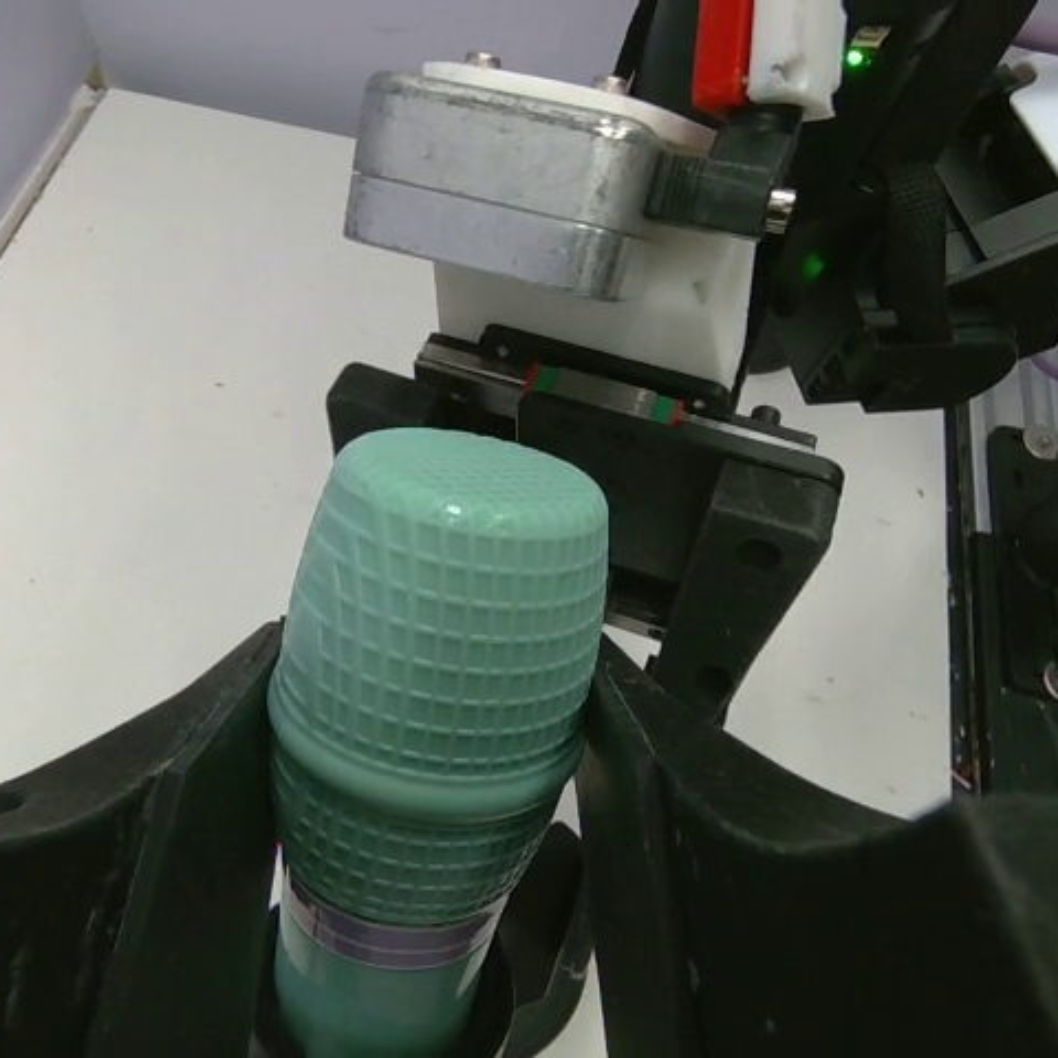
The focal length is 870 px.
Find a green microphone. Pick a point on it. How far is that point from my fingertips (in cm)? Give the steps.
Where the fingertips would meet: pixel (436, 648), depth ≈ 14.9 cm
Green microphone: pixel (446, 616), depth ≈ 10.3 cm
Ahead = object depth − fingertip depth = 10.3 − 14.9 = -4.6 cm
Right of the fingertips ≈ 0.3 cm
Down from the fingertips ≈ -1.0 cm
Total distance = √(ahead² + right² + down²) = √((-4.6)² + 0.3² + (-1.0)²) = 4.7 cm
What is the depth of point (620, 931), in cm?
9.3
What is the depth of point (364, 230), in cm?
12.7
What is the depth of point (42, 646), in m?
0.509
